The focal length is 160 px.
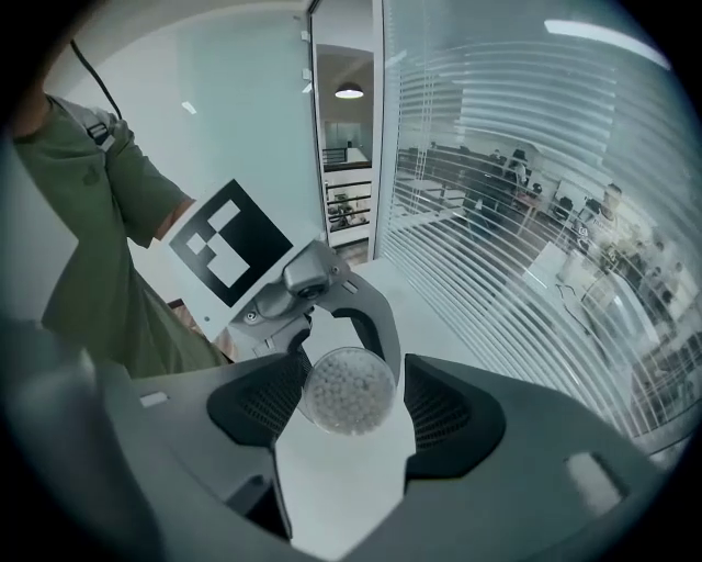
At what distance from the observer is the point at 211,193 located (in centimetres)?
7.9

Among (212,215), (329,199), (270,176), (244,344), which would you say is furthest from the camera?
(329,199)

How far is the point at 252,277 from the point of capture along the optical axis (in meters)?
0.096

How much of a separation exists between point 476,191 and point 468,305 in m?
0.282

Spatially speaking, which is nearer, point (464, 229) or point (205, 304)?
point (205, 304)

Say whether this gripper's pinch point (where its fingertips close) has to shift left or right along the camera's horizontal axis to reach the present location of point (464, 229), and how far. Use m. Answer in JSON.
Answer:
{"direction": "right", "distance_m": 0.271}

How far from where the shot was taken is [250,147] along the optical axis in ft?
2.970

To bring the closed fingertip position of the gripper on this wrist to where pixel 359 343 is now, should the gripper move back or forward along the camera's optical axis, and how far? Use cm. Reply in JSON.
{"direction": "forward", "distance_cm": 32.5}

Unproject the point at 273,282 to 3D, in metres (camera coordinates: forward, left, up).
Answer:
(0.103, 0.053, -0.005)

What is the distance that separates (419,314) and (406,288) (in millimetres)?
111

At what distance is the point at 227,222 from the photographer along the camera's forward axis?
85 mm

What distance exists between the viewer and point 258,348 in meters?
0.118

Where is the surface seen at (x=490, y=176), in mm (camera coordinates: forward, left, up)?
(244, -273, 196)

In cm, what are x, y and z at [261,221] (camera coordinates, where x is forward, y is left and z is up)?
(9.3, 5.8, 3.3)

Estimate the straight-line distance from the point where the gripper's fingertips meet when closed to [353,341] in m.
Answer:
0.353

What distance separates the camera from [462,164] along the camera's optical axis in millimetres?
286

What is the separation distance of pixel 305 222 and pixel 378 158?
0.533m

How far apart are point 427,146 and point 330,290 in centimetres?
45.3

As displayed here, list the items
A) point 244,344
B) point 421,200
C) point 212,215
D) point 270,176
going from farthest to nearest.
point 270,176 → point 421,200 → point 244,344 → point 212,215

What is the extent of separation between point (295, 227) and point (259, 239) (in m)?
0.024

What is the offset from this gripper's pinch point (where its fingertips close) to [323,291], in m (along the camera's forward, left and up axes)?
(0.010, 0.015, 0.041)

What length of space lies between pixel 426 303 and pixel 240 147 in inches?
59.11

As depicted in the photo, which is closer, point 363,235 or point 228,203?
point 228,203

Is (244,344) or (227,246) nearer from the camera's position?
(227,246)

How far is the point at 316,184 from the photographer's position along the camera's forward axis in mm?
1278

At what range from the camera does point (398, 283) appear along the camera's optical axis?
580 millimetres

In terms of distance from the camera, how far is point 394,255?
634 mm
